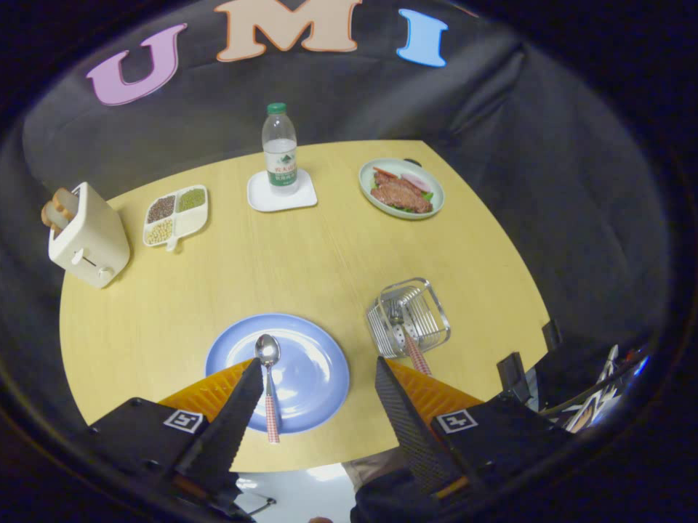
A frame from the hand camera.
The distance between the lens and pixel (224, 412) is 6.6 centimeters.
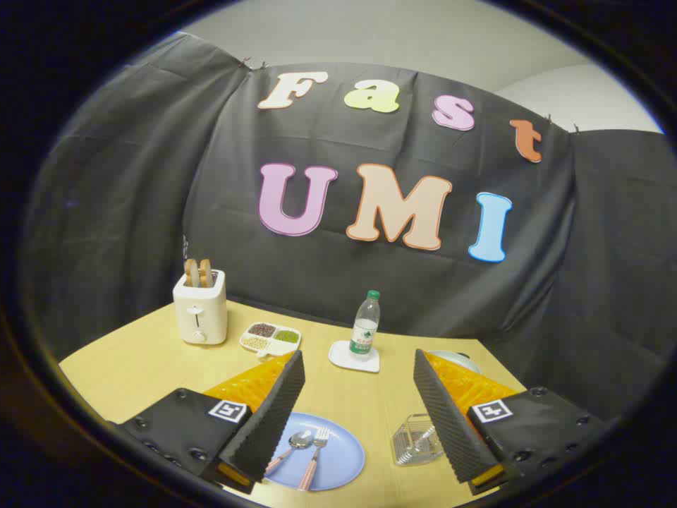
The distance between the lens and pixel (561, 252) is 67.4 centimeters.
